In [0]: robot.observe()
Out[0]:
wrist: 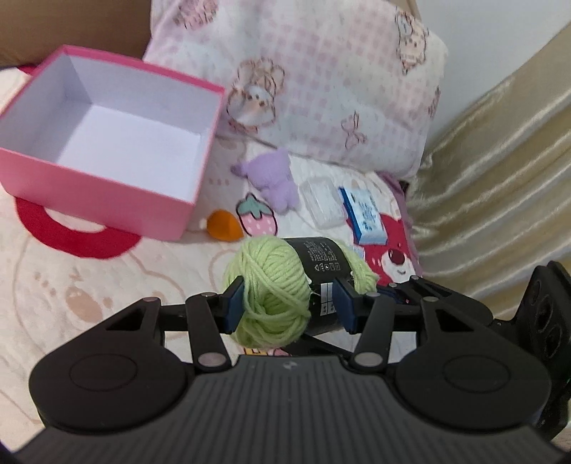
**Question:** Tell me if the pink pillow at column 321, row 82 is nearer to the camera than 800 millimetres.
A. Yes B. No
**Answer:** A.

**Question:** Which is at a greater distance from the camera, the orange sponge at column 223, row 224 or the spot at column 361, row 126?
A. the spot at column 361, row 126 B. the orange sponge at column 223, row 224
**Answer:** A.

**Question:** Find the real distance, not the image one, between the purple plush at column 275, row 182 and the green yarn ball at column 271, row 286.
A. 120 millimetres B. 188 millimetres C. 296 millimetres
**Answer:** C.

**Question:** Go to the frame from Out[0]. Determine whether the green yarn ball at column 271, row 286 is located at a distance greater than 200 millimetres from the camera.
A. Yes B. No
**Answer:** B.

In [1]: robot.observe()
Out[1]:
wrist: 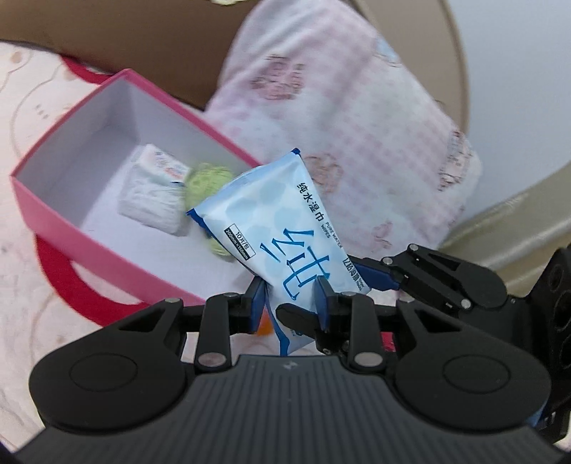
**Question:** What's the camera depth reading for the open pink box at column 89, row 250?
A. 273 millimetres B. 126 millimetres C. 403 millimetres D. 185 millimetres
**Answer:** D.

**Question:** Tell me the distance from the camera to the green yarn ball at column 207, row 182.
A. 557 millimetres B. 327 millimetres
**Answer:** B.

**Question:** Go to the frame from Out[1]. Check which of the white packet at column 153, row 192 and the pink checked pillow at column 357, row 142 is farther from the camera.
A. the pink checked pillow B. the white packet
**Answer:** A.

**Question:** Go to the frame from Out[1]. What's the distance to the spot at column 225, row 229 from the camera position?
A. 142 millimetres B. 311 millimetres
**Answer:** A.

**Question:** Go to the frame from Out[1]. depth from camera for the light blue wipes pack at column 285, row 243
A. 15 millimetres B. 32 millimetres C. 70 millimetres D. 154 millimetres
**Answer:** D.

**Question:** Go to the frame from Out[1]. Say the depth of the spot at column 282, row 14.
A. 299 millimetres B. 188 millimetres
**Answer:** A.

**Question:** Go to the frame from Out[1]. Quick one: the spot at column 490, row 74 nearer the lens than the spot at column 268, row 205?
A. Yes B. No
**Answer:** B.

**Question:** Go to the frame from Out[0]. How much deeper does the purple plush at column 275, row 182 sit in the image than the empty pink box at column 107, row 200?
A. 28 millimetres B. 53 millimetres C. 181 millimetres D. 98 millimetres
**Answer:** C.

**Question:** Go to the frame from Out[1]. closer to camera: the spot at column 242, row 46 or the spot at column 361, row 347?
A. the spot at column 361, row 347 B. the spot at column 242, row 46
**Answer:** A.

